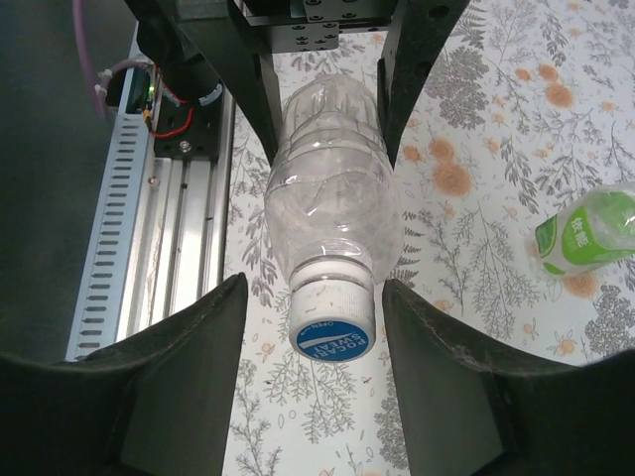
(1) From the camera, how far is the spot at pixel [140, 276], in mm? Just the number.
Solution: 379
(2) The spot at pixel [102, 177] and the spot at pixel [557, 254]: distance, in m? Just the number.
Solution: 0.473
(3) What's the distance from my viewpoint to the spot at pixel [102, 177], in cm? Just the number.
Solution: 41.7
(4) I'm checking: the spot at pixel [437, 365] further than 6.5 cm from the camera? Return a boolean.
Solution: True
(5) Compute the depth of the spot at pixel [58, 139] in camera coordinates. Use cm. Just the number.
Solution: 43.0
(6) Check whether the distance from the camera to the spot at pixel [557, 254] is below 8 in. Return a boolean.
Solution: False
